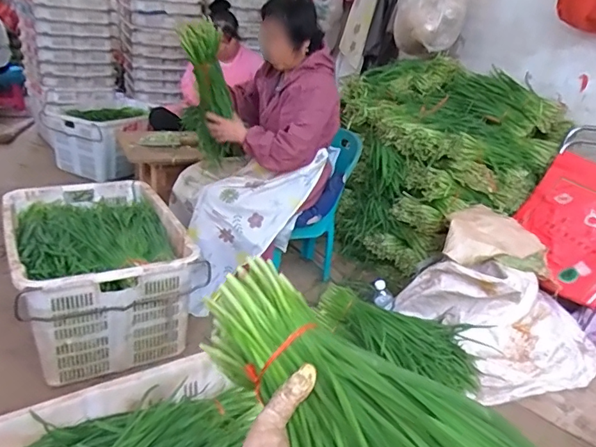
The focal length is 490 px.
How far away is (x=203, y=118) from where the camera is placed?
1.729 meters

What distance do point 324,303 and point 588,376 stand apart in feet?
2.830

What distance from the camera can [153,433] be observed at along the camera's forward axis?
0.819 metres

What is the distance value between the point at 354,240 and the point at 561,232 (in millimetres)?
802

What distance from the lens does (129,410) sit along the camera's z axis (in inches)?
36.66

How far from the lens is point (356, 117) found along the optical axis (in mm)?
2149

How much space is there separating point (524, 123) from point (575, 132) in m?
0.197

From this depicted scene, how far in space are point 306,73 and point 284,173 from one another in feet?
1.129

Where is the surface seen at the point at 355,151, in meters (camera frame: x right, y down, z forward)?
(0.222, -0.277, 1.897)

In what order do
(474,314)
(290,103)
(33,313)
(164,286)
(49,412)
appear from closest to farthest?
(49,412)
(33,313)
(164,286)
(474,314)
(290,103)

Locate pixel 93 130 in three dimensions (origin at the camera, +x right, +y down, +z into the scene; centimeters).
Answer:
(-111.9, -50.7, 271.8)

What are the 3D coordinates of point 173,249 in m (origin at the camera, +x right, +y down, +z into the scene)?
(-0.408, 0.085, 1.620)

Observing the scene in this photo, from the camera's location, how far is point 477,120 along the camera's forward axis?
7.092ft

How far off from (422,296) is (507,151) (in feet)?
2.510

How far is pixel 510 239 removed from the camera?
1.616 metres

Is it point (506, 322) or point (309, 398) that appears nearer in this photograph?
point (309, 398)

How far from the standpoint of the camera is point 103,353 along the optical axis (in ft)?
4.499

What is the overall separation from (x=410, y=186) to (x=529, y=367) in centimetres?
78.3

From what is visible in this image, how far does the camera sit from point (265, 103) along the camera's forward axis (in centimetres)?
180.3

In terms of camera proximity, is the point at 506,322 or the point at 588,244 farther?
the point at 588,244

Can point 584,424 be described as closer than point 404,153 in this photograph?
Yes

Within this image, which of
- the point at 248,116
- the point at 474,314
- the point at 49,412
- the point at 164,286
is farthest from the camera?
the point at 248,116

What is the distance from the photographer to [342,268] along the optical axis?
7.015 ft
